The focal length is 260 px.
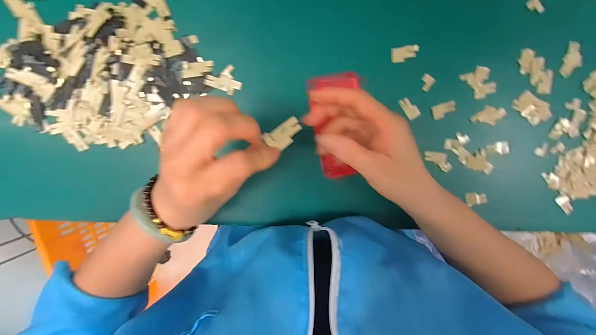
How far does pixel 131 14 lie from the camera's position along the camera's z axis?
0.293 meters

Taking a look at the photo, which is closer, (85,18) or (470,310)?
(470,310)

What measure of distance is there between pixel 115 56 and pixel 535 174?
1.768 ft

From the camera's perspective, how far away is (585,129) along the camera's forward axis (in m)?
0.335

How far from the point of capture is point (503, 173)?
1.121 feet

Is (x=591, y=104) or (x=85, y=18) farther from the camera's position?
(x=591, y=104)

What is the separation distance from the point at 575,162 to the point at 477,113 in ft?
0.491

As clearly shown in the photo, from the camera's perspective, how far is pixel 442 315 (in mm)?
206

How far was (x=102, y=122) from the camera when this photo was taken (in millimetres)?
307

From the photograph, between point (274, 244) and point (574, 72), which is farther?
point (574, 72)

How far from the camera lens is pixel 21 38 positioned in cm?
28.7

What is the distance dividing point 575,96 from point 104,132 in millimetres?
589

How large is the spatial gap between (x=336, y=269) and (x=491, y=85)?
0.304m

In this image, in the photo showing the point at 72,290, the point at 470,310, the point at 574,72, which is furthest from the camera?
the point at 574,72

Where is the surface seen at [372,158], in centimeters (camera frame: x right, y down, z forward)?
(6.0, -0.7, 21.0)

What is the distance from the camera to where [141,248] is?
0.799 ft

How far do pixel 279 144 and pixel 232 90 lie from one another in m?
0.140

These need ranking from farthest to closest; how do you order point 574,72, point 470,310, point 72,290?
1. point 574,72
2. point 72,290
3. point 470,310

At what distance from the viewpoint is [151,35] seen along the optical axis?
0.298 m

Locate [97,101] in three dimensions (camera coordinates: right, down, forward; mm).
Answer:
(-236, -78, 306)

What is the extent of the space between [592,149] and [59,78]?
66.0 cm

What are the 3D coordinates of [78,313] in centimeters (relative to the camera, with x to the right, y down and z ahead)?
(-19.8, 13.2, 23.4)

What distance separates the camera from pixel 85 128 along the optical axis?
308 mm
